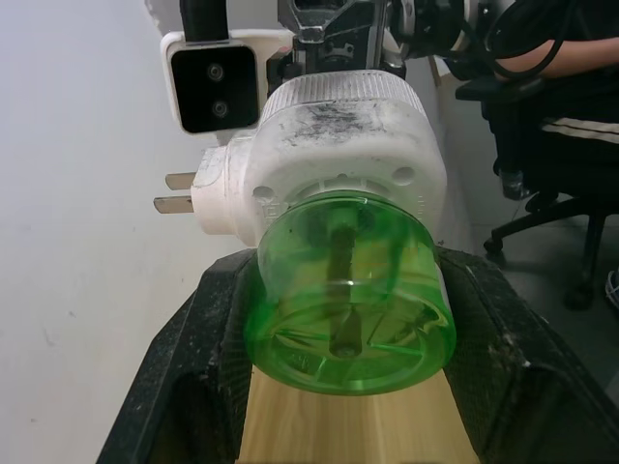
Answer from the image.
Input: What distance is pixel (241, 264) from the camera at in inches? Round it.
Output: 3 inches
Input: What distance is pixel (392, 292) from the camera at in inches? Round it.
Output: 3 inches
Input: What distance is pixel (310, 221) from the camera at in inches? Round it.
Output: 3 inches
